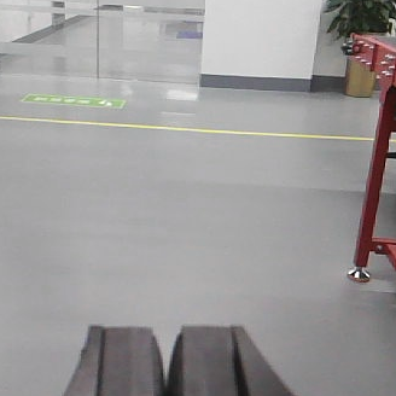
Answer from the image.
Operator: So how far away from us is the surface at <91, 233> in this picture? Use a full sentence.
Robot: The surface at <91, 233> appears at a camera distance of 2.32 metres.
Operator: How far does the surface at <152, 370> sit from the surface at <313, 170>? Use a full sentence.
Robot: The surface at <313, 170> and the surface at <152, 370> are 3.18 metres apart.
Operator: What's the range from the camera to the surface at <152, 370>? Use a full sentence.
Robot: Relative to the camera, the surface at <152, 370> sits at a depth of 0.10 metres.
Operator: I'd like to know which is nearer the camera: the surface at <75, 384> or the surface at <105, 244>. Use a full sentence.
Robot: Of the surface at <75, 384> and the surface at <105, 244>, the one in front from the camera's view is the surface at <75, 384>.
